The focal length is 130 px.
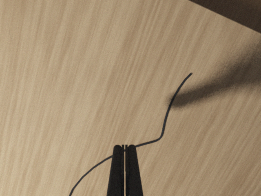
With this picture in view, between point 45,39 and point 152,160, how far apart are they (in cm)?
24.2

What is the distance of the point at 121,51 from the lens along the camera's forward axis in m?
0.18

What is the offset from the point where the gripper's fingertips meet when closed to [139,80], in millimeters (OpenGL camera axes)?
(19, 76, -73)

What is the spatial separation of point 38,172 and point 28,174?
17 millimetres

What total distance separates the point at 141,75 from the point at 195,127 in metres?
0.12

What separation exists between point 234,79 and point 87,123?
23.1 cm

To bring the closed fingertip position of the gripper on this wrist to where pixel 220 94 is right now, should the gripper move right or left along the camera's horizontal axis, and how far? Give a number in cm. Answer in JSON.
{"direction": "right", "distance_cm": 14.2}

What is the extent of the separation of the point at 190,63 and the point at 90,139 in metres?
0.19

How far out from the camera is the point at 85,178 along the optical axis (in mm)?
225

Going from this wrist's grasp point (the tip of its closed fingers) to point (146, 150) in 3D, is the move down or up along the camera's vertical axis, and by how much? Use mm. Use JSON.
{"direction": "down", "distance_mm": 36}

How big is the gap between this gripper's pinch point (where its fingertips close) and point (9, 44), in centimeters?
21.1

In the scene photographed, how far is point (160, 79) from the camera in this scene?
0.19 m

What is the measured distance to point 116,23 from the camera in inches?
6.97

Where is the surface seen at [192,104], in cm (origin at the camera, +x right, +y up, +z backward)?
(9.5, -1.0, -20.2)

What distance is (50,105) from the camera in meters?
0.20

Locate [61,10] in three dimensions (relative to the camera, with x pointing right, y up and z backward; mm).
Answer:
(-91, 115, -173)

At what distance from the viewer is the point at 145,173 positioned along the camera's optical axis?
225mm

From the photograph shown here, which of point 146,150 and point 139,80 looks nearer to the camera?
point 139,80

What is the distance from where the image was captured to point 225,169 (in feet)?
0.74

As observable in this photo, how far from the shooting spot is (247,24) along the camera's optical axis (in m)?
0.77

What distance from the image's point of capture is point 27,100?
7.70 inches

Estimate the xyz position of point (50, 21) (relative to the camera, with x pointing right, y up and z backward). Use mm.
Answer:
(-107, 101, -175)

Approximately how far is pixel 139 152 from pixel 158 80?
0.397 feet
